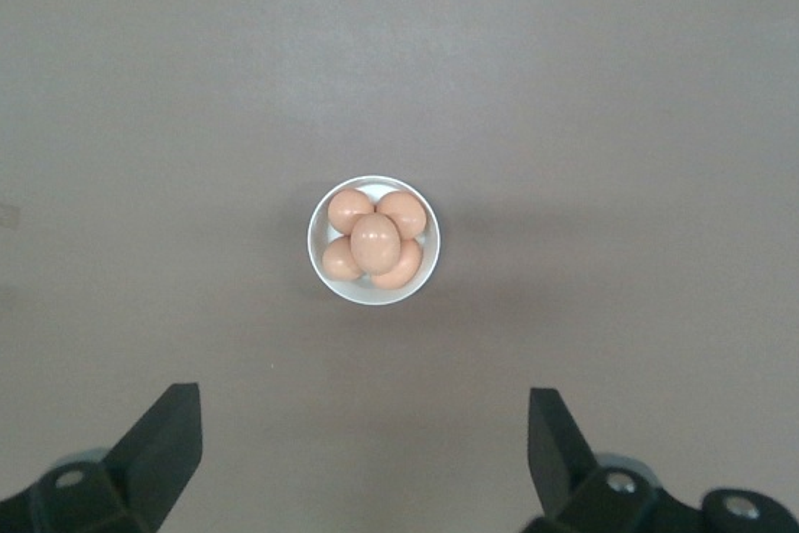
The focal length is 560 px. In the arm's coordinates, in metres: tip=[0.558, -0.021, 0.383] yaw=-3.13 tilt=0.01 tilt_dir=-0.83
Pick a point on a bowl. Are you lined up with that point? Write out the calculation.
Bowl: at (376, 241)
Going straight down, the gripper lands at: (393, 226)
Gap right in the picture ~ -0.014 m
Gap up in the picture ~ -0.012 m
Picture right, in the arm's axes = (cos(yaw), sin(yaw)) = (cos(-3.13), sin(-3.13)) = (-1.000, -0.012)
Picture up, in the arm's axes = (-sin(yaw), cos(yaw)) = (0.012, -1.000)
Move = gap right * picture right + gap up * picture up = -0.014 * (-1.000, -0.012) + (-0.012) * (0.012, -1.000) = (0.014, 0.012) m
Target = tip + move = (0.558, -0.021) + (0.014, 0.012) = (0.572, -0.009) m
Length of the move = sqrt(0.014**2 + 0.012**2) = 0.018 m
Lined up (within 0.02 m)? 0.018 < 0.02, so yes
